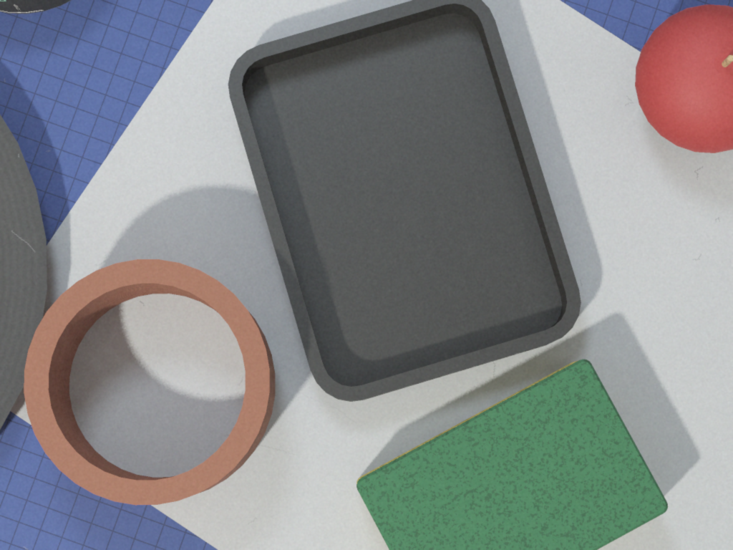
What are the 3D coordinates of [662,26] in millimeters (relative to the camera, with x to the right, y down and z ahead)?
(119, -100, 669)

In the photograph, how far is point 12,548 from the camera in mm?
683

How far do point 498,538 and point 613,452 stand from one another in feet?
0.186

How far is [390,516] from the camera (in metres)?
0.655

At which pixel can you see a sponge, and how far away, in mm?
(520,475), 657 mm

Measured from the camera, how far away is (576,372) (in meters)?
0.661

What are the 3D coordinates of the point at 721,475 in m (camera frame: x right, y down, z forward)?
(0.147, 0.083, 0.688)

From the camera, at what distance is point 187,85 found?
0.702 metres

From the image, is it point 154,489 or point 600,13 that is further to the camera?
point 600,13

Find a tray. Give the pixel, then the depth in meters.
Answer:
[403, 196], 0.695 meters

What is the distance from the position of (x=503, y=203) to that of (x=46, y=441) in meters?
0.210

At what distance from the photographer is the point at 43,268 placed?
2.223 ft

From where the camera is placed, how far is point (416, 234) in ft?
2.276

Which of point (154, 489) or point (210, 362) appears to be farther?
point (210, 362)

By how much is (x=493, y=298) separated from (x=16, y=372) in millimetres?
197

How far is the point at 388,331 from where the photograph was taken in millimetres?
690

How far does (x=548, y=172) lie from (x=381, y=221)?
7.4 cm

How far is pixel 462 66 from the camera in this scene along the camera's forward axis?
701mm
